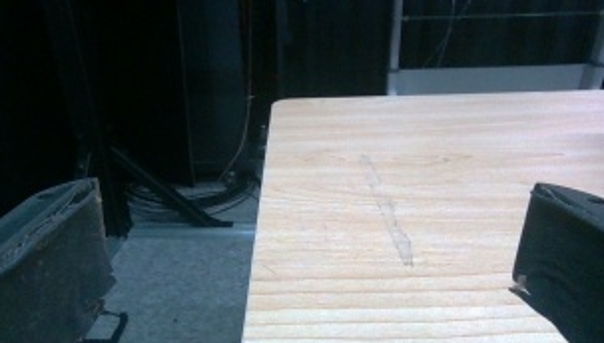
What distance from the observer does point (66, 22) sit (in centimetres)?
78.7

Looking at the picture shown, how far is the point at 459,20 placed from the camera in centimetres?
115.8

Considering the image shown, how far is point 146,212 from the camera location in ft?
4.059

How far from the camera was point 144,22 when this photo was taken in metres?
0.981
